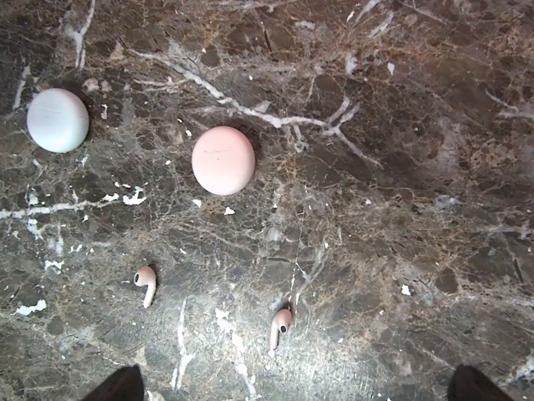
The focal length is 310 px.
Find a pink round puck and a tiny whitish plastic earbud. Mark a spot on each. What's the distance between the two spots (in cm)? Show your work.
Pink round puck: pixel (221, 152), depth ≈ 23.4 cm
Tiny whitish plastic earbud: pixel (144, 278), depth ≈ 25.3 cm
Gap in the image plane ≈ 11.4 cm
Depth gap = 25.3 − 23.4 = 1.9 cm
Straight-line distance = √(gap in the image plane² + depth gap²) = √(11.4² + 1.9²) = 11.6 cm
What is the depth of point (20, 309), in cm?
28.3
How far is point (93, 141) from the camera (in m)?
0.273
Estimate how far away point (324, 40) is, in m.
0.244
